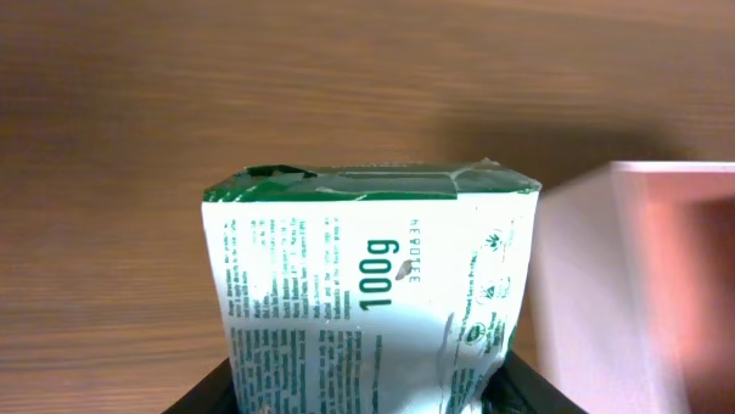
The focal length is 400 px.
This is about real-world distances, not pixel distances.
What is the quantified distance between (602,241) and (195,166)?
0.251 meters

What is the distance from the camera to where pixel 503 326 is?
2.69 inches

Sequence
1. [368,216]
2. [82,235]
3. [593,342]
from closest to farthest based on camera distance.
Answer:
[368,216] < [593,342] < [82,235]

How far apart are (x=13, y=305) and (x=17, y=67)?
0.151m

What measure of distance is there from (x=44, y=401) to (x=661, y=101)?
0.482 meters

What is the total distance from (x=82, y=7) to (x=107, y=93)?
0.068 meters

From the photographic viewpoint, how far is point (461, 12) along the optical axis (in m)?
0.319

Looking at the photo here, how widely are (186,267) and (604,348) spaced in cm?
24.5

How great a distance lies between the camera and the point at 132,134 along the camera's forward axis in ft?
0.848

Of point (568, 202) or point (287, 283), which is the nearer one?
point (287, 283)

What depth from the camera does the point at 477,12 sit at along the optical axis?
1.054 ft

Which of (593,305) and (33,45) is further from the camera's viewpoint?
(33,45)

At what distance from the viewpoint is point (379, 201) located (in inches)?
2.45

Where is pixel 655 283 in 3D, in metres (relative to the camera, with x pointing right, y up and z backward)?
(0.213, -0.056, -0.284)

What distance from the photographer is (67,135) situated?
252mm

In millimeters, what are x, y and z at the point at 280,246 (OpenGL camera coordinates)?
(-14, -6, -62)

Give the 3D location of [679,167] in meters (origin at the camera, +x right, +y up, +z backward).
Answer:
(0.170, 0.021, -0.209)

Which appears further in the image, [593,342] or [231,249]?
[593,342]

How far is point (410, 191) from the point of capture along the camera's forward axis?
63 mm

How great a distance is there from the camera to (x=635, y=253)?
0.628 ft

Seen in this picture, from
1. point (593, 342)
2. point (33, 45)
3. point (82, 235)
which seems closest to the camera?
point (593, 342)

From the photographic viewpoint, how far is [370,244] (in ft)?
0.207

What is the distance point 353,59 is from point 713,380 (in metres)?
0.349
